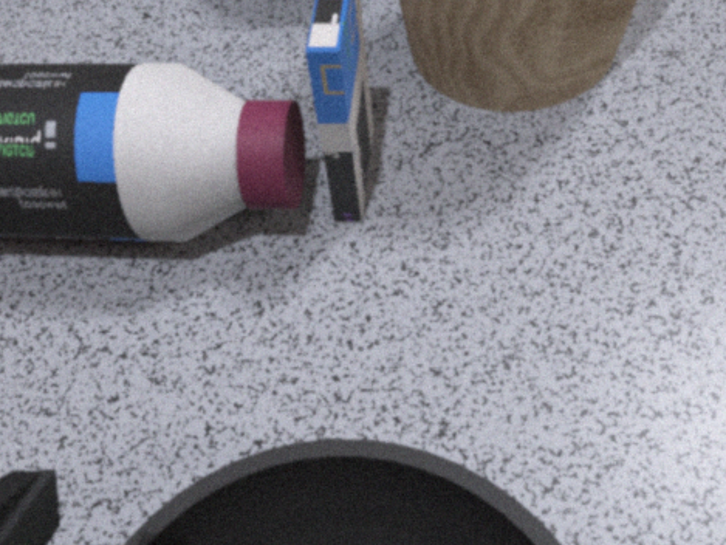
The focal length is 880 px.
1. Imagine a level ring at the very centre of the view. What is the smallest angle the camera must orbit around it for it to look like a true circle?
37 deg
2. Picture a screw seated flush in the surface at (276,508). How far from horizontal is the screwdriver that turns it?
20 deg
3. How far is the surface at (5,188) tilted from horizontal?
66 deg
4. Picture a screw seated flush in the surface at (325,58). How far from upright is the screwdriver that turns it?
88 deg
